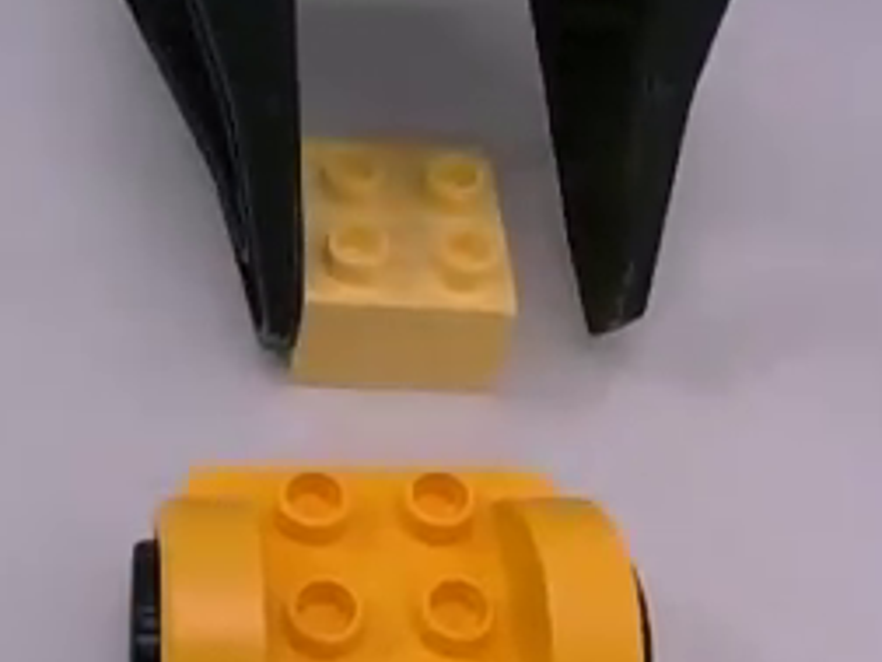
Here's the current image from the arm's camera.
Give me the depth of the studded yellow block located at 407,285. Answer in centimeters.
20.4
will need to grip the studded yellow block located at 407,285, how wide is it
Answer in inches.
1.2
